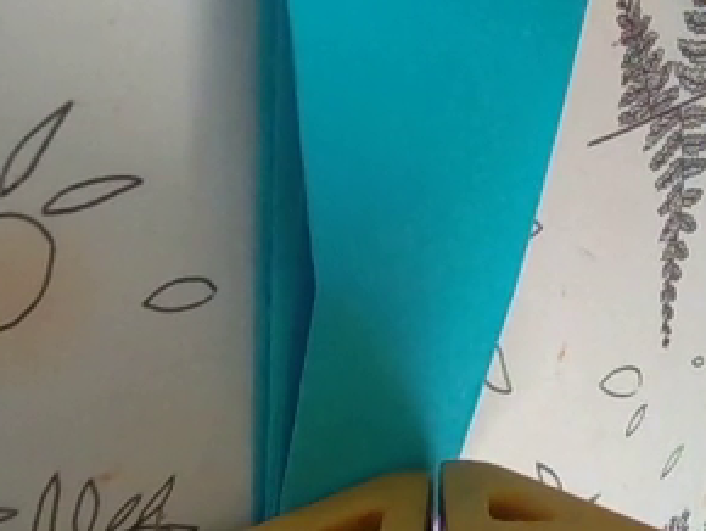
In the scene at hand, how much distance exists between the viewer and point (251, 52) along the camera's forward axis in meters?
0.072

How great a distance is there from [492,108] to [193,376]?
36 millimetres

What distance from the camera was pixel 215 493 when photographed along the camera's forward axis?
0.082 metres

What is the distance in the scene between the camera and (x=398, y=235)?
8.6 cm

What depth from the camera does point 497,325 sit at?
3.85 inches

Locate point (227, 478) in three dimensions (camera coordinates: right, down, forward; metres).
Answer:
(-0.010, 0.017, 0.082)

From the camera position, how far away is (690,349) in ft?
0.441

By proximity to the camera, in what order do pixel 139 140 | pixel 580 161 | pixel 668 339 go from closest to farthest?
pixel 139 140
pixel 580 161
pixel 668 339

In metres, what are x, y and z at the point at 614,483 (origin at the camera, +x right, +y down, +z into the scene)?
(0.035, 0.029, 0.129)

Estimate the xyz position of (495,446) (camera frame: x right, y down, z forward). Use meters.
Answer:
(0.016, 0.020, 0.108)

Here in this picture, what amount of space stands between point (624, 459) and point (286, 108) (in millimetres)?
78

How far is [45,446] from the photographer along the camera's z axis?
0.070 metres

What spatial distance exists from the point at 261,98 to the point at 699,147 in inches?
2.80

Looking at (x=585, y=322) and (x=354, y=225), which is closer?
(x=354, y=225)

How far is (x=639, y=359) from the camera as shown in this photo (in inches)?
4.92

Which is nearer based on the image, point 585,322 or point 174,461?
point 174,461

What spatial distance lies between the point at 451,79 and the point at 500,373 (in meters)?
0.036

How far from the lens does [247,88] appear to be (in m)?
0.073

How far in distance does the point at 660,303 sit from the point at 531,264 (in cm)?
3.1

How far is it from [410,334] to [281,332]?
0.015 meters

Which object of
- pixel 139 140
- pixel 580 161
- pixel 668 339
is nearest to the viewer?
pixel 139 140

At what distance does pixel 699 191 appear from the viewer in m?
0.125

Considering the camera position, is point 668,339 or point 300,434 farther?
point 668,339
